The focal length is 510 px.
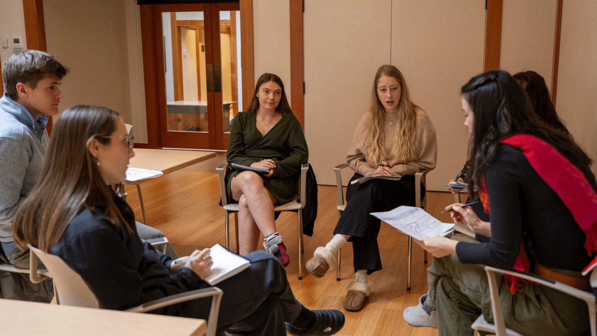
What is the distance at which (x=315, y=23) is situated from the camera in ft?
17.2

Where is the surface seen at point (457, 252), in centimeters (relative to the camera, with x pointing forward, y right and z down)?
(168, 53, 28)

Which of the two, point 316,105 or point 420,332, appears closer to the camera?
point 420,332

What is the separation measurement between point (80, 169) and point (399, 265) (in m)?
2.32

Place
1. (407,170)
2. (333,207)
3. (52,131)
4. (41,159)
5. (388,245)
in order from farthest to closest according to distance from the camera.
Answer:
(333,207) > (388,245) > (407,170) > (41,159) > (52,131)

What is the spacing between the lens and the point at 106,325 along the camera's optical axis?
113 cm

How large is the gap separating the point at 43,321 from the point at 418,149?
244 cm

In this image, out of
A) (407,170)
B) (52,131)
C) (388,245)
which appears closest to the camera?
(52,131)

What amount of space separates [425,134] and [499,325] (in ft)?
5.65

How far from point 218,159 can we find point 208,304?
18.9 feet

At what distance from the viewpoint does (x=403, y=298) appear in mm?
2773

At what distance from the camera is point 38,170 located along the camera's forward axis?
2178mm

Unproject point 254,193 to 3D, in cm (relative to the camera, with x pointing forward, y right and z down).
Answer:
(304, -27, 15)

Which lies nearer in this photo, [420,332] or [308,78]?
[420,332]

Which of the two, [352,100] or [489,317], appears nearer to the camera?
[489,317]

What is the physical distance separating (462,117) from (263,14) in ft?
7.55

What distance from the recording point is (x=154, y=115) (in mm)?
7945

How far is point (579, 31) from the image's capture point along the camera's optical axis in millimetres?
3361

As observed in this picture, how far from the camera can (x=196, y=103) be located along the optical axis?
26.0 feet

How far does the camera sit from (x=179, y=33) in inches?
304

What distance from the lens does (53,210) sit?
138 cm

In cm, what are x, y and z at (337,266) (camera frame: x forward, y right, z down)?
(302, 24, 59)

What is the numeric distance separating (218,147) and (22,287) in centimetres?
579
